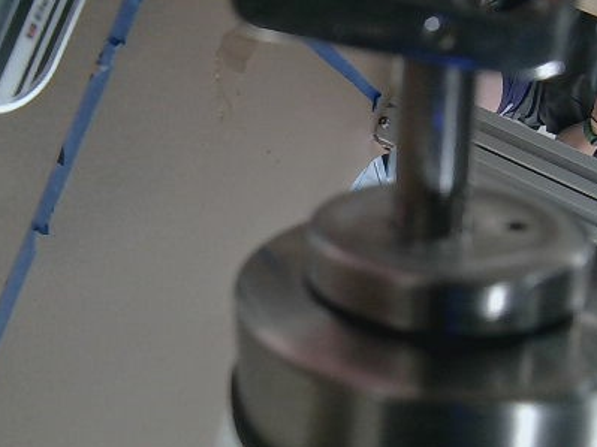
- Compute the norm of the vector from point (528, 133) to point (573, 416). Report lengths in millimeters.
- Roughly 465 millimeters.
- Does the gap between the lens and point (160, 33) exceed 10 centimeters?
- yes
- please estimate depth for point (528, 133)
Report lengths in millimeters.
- Depth: 574 millimeters.
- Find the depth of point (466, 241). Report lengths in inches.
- Point (466, 241) sits about 6.5 inches away.
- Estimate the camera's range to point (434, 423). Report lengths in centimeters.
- Somewhere near 13.5 centimeters.
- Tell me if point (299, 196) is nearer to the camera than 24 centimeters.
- no
